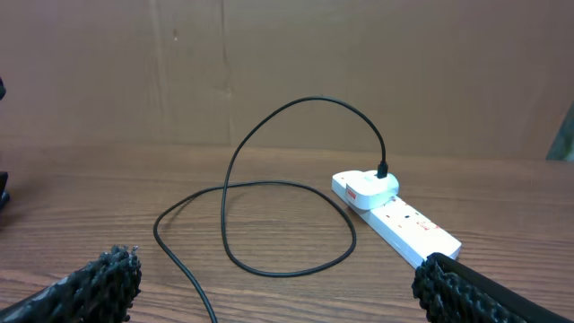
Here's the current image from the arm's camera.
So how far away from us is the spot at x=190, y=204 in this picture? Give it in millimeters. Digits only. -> 439
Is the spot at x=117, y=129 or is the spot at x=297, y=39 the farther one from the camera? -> spot at x=117, y=129
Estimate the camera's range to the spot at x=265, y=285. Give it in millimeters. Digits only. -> 307
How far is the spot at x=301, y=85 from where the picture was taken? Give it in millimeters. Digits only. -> 579
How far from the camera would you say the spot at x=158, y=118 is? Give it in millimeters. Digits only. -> 637
